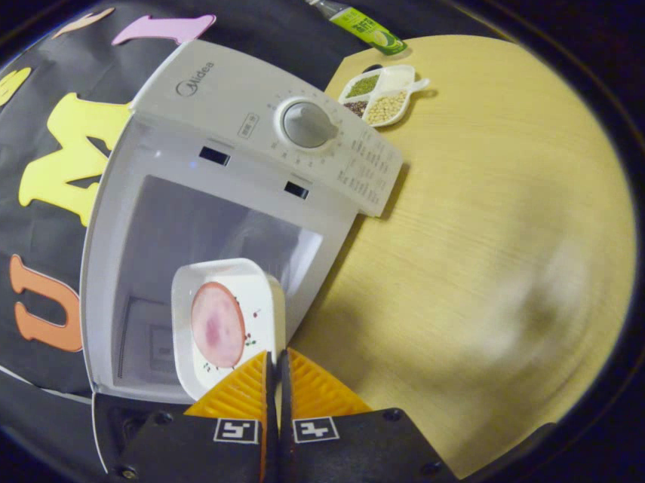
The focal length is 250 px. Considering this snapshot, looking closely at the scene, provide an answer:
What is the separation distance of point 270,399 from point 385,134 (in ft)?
1.100

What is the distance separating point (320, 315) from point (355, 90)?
0.418 metres

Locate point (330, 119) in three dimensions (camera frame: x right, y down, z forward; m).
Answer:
(0.011, -0.109, 0.167)

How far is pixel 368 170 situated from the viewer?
20.7 cm

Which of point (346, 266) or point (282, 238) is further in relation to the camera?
point (282, 238)

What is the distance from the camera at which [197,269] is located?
20.8 centimetres

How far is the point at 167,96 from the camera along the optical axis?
9.8cm

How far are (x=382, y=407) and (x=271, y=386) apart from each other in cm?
14.6

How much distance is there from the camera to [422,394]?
0.496 ft

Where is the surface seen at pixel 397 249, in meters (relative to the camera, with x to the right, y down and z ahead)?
(0.076, 0.007, 0.232)

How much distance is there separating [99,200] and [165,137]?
2.86 inches

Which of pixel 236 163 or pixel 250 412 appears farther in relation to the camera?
pixel 236 163

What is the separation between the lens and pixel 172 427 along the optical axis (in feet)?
0.138

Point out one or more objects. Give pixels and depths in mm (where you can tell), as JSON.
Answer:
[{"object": "white plate", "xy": [263, 301]}, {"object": "microwave oven", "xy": [236, 169], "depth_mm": 171}]

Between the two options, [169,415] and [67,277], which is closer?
[169,415]

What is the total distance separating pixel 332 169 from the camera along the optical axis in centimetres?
18.5

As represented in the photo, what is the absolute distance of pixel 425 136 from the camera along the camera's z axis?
237 millimetres

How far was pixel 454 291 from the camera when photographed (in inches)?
6.91
